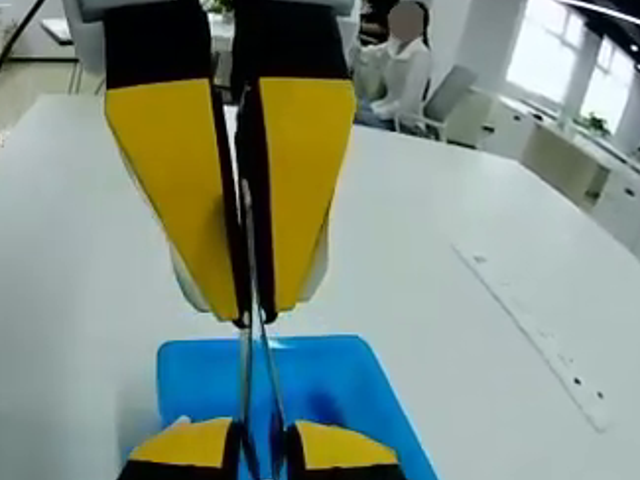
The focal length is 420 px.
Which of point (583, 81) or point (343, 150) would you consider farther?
point (583, 81)

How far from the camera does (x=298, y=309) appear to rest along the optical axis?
334 mm

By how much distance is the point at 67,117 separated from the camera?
0.545 m

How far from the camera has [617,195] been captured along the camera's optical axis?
2.083m

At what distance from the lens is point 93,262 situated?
0.999 ft

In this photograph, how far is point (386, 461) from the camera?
84mm

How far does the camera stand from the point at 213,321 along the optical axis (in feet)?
0.967

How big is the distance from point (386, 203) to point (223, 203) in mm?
504

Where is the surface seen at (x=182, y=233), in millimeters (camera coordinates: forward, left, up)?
(74, 25, 1)

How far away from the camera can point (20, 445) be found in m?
0.162

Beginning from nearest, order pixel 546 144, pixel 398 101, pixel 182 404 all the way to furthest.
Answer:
pixel 182 404
pixel 398 101
pixel 546 144

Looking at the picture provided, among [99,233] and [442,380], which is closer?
[442,380]

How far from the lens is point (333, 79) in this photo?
84 mm

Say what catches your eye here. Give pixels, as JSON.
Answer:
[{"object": "tweezers", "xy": [247, 321]}]

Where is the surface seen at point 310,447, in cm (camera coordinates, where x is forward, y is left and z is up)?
(9.1, 0.1, -5.0)

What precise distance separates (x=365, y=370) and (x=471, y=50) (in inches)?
171.92

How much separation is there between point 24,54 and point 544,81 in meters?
6.275

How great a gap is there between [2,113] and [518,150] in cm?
378.2
